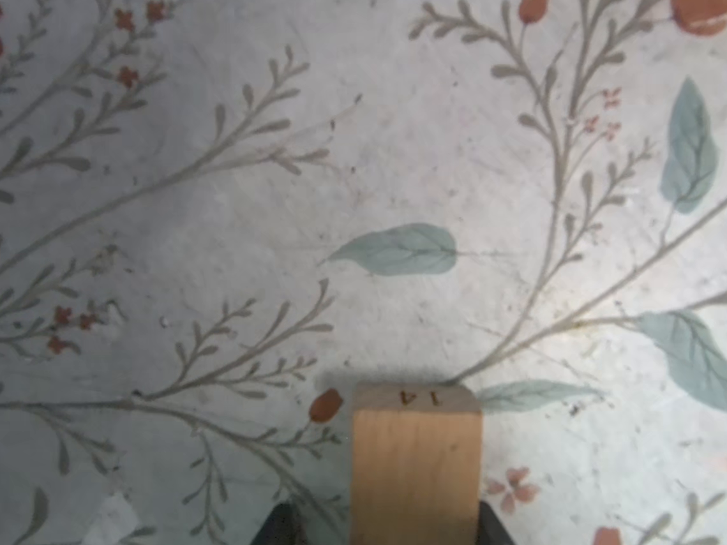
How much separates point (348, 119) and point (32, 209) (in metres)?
0.069

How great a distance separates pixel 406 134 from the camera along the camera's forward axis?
88 mm

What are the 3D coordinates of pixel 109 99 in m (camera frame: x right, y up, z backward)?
(-0.051, 0.033, -0.090)

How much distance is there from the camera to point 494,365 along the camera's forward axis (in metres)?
0.092

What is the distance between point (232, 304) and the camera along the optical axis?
0.305 ft

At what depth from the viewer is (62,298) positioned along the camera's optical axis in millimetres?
95

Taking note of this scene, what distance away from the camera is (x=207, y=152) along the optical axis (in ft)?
0.296

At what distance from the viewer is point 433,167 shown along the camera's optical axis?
3.48 inches

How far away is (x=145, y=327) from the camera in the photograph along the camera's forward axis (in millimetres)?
94

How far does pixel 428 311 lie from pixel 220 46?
65mm

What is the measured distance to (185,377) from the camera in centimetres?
9.5

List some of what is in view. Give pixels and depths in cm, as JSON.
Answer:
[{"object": "pale wood block", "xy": [419, 496], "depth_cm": 8.0}]

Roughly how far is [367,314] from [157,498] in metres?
0.062

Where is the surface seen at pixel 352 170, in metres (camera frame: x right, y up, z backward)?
(-0.002, 0.019, -0.089)

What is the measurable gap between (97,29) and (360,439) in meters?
0.091
